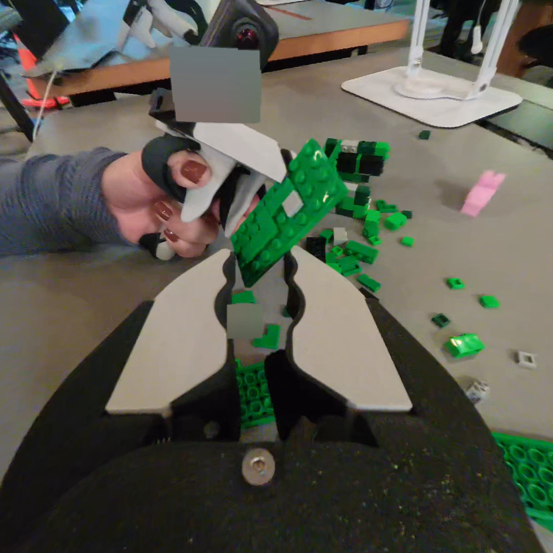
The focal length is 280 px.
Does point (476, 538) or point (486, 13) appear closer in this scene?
point (476, 538)

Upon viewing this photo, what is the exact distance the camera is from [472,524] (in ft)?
0.15

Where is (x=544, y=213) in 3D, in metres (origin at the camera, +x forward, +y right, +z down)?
(0.259, 0.235, -0.056)

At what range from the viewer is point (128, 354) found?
2.90 inches

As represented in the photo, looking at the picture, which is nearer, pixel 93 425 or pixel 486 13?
pixel 93 425

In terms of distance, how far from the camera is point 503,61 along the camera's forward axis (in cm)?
213.0

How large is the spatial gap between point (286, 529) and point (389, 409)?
1.28 inches

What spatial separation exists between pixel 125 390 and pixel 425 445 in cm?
6.6

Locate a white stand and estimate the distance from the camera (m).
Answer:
(433, 95), 0.422 m

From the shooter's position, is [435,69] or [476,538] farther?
[435,69]

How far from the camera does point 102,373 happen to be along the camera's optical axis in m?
0.07

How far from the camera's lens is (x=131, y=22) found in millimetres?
491

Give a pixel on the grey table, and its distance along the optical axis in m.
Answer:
[36,299], 0.216 m

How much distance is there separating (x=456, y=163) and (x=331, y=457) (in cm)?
36.0

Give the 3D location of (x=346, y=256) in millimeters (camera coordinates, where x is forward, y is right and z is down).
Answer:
(236, 57, -17)

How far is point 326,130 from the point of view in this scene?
0.38m

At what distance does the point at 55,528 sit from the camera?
0.138 feet

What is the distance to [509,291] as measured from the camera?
0.21m

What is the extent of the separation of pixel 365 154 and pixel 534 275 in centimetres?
16.4
